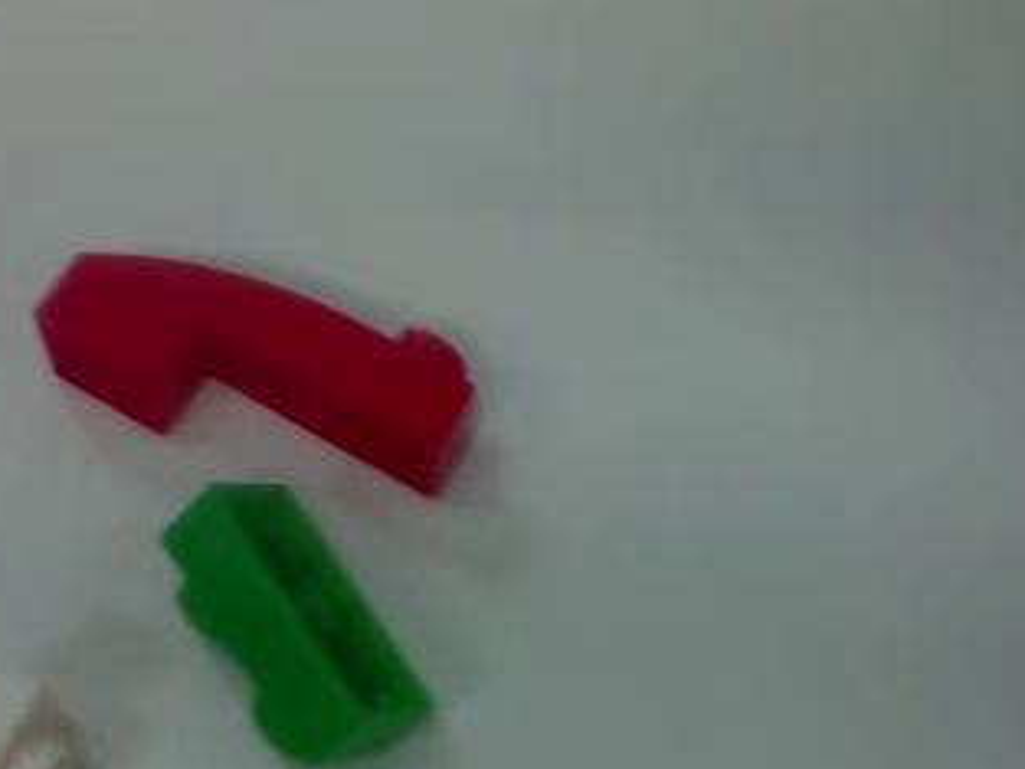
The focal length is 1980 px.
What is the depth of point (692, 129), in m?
0.248
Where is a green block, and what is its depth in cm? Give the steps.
Pixel: (270, 590)
Opposite edges: (200, 496), (369, 749)
Span in the image = sqrt((369 - 200)^2 + (749 - 496)^2) = 304 px
Physical span ≈ 3.3 cm
Distance from the camera = focal length * physical span / span in the image = 1980 * 3.3 / 304 = 21.5 cm
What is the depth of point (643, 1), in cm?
25.4
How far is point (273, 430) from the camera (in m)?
0.234
